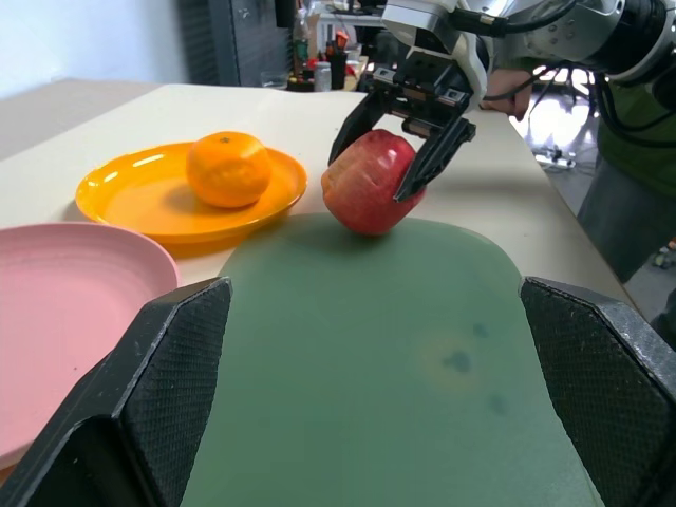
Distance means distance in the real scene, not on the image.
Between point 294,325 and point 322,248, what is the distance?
85 mm

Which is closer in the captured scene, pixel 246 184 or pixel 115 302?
pixel 115 302

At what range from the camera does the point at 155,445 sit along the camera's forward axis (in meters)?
0.062

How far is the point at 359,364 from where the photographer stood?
0.231m

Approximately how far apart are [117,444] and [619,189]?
96.3cm

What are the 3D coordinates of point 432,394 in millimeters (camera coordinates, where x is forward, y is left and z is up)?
(215, -48, -72)

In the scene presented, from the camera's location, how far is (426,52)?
299 millimetres

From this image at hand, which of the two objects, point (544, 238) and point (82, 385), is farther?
point (544, 238)

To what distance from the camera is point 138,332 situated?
0.068 meters

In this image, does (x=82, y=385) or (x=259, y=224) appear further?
(x=259, y=224)

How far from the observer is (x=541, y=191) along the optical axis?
16.71 inches

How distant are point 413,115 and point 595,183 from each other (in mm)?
708

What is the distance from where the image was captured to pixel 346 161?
299mm

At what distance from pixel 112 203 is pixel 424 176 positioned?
0.274m

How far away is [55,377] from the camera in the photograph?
215mm

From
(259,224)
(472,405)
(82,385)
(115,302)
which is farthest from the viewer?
(259,224)

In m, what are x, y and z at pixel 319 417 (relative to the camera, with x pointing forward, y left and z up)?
(0.203, 0.010, -0.079)

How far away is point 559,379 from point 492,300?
0.676 feet

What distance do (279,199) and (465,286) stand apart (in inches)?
7.20

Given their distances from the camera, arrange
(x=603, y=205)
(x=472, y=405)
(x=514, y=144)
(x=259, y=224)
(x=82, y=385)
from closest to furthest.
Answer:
1. (x=82, y=385)
2. (x=472, y=405)
3. (x=259, y=224)
4. (x=514, y=144)
5. (x=603, y=205)

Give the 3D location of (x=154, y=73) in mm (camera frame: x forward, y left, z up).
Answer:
(1012, 455, 450)

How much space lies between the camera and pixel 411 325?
0.258 meters

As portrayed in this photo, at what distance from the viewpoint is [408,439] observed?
19.4cm
